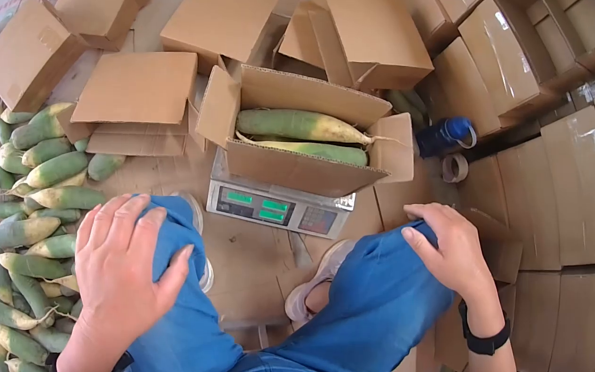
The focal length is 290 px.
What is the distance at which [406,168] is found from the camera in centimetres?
46.7

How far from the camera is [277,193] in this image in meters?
0.647

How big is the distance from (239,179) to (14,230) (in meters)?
0.576

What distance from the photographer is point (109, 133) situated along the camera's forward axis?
0.591 m

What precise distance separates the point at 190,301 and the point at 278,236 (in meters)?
0.449

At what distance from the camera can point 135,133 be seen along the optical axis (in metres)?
0.616

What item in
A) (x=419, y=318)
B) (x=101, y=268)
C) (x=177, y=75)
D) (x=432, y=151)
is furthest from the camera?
(x=432, y=151)

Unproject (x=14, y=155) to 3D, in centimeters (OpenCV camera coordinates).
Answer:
(-72.9, -8.6, 48.8)

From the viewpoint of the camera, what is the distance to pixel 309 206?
68.1 centimetres

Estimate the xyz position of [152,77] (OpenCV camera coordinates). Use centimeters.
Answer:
(-30.8, -24.2, 54.7)

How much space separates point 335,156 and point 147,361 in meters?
0.430

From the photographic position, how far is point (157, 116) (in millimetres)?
510

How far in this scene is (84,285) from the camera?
0.183 m

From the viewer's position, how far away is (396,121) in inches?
19.46

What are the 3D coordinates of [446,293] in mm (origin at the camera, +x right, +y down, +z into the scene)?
(202, 137, 329)

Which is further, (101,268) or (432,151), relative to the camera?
(432,151)

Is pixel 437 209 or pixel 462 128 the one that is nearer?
pixel 437 209

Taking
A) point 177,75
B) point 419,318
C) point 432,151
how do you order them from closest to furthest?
point 419,318, point 177,75, point 432,151

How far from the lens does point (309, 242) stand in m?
0.745

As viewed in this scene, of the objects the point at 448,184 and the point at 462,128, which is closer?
the point at 462,128

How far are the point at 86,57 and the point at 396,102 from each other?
970 millimetres

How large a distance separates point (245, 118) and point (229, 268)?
1.219 ft

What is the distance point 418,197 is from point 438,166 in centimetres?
13.3
